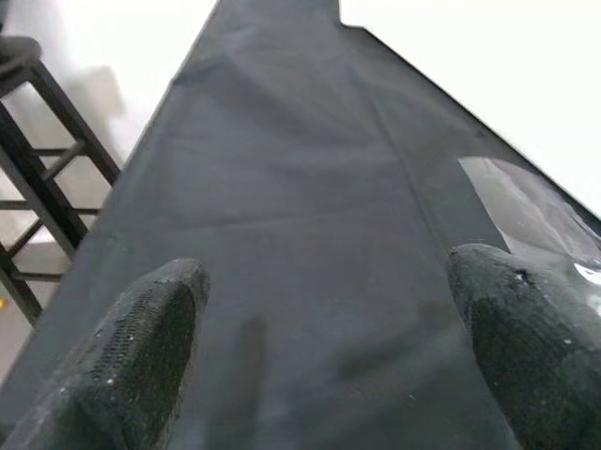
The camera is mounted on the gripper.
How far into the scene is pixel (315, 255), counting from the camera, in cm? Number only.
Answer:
18.9
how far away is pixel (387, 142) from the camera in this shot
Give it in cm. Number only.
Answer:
24.3
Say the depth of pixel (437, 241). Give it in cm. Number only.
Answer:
18.9
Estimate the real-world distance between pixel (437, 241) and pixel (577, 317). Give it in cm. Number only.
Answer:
12.6
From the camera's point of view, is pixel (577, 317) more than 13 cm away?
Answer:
No.
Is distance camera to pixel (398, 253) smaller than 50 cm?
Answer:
Yes.
